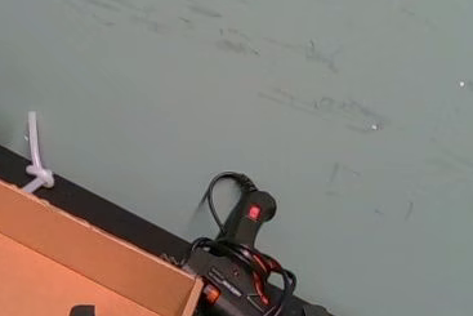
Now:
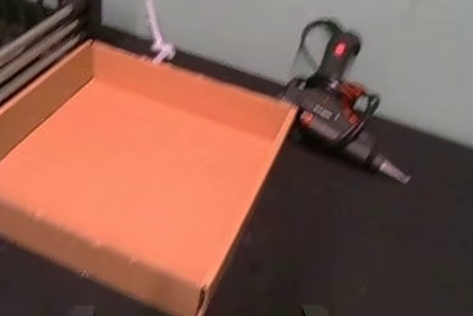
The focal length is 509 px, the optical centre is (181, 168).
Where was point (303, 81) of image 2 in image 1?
[208, 244]
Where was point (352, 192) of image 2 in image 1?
out of view
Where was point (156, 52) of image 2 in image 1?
[31, 176]
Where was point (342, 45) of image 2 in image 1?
[256, 209]
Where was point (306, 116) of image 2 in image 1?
[211, 291]
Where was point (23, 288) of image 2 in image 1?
out of view
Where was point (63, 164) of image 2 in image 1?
out of view
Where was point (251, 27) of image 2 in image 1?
[151, 168]
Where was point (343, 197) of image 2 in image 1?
out of view
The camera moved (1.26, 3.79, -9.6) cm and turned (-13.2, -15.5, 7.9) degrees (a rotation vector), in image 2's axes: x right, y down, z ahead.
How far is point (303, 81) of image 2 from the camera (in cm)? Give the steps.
In image 1: (208, 244)
Lens distortion: small
Corrected for the turn = (208, 244) rotated by (13.2, 15.5, -7.9) degrees = (354, 112)
Disparity in x = 354 - 303 = 51 px
Pixels from centre = 354 - 181 = 173 px
Depth = (focal length · move right - pixels from centre · move ahead) / disparity = (509 · 1.26 - 173 · (-9.6)) / 51 = (641.34 - (-1660.8)) / 51 = 2302.14 / 51 = 45.1 cm
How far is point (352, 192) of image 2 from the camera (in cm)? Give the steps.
In image 1: out of view, so can't triangulate
Estimated depth ≈ 40.5 cm
